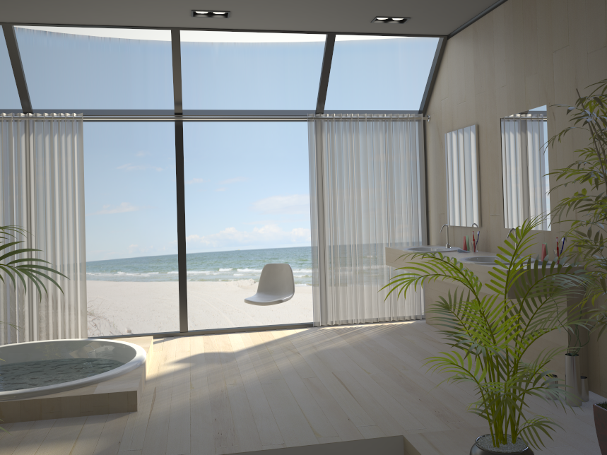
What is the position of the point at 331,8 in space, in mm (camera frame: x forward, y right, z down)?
(4844, 223, -1729)

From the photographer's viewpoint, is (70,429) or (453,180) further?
(453,180)

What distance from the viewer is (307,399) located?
3941 mm

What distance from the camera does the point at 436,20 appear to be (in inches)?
207

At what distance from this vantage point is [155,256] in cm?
1594

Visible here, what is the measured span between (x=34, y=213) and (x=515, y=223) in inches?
163

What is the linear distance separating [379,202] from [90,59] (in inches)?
453

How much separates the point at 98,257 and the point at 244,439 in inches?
513

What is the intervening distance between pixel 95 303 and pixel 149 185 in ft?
10.3

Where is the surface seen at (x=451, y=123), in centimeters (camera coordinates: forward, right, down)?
(576, 138, -97)

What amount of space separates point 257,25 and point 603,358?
3.66m

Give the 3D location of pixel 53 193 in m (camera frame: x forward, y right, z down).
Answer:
(5.67, -2.24, -0.31)

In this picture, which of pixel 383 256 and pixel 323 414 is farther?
pixel 383 256

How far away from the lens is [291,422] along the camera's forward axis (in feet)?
11.6

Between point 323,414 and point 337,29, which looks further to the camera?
point 337,29

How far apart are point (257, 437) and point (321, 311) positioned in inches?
114

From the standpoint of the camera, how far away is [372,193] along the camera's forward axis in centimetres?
620

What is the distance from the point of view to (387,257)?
6098mm

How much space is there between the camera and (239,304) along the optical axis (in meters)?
16.4

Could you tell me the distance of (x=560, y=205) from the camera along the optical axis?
285 centimetres

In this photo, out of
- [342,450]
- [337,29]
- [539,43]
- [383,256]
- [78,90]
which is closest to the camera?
[342,450]

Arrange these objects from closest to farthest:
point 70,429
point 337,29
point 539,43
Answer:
1. point 70,429
2. point 539,43
3. point 337,29

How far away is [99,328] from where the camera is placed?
15.5 m
